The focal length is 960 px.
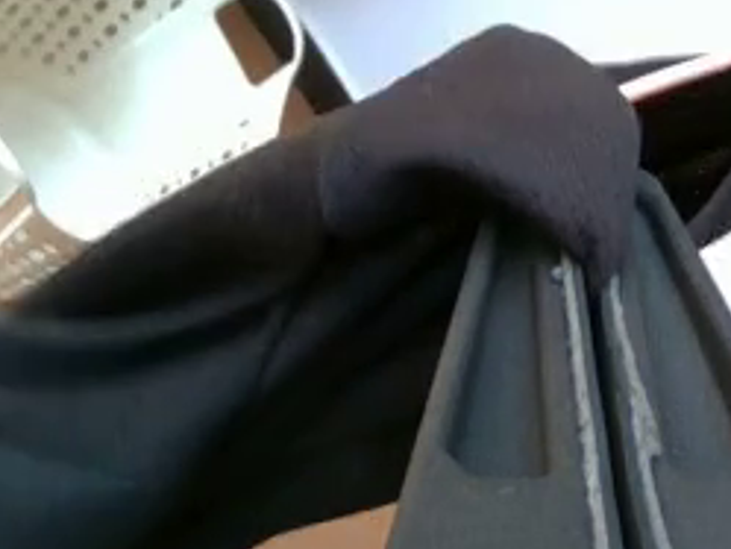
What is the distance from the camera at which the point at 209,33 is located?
128.9 cm

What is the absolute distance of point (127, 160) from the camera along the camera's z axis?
1.437 metres

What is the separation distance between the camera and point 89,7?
1.278 metres

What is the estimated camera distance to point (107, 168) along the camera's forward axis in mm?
1439

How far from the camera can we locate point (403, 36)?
1.646 metres

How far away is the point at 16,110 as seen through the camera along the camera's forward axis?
1.368 m
